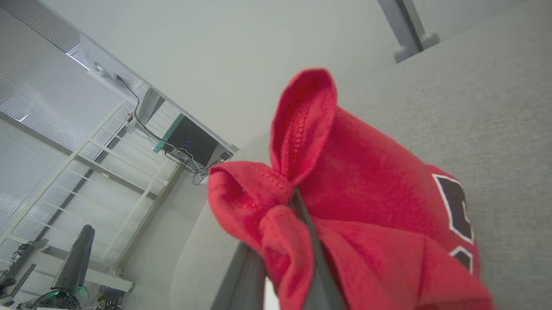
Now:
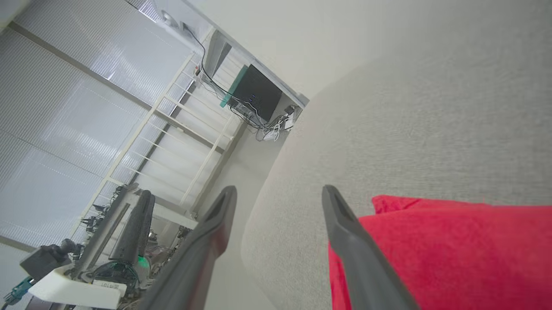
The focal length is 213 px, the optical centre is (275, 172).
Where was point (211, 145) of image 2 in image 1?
[142, 191]
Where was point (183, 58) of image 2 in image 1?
[114, 103]
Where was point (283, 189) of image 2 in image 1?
[207, 231]
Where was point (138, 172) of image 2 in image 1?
[48, 226]
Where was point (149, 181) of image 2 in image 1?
[62, 236]
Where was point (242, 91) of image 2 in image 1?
[177, 138]
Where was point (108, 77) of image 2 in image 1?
[21, 119]
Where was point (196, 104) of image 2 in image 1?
[126, 148]
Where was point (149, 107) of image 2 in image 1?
[69, 152]
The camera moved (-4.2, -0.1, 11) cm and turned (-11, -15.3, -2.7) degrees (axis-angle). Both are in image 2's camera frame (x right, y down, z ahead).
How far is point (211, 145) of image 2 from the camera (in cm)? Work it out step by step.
In image 1: (142, 191)
Lens distortion: small
Corrected for the turn = (142, 191) rotated by (11, 15.3, 2.7) degrees = (211, 146)
Disparity in y = 146 - 145 = 1 px, too small to triangulate
Depth ≈ 276.6 cm
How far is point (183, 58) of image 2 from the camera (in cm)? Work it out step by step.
In image 1: (114, 103)
Lens distortion: small
Corrected for the turn = (114, 103) rotated by (11, 15.3, 2.7) degrees = (185, 63)
Disparity in y = 63 - 58 = 5 px, too small to triangulate
Depth ≈ 248.2 cm
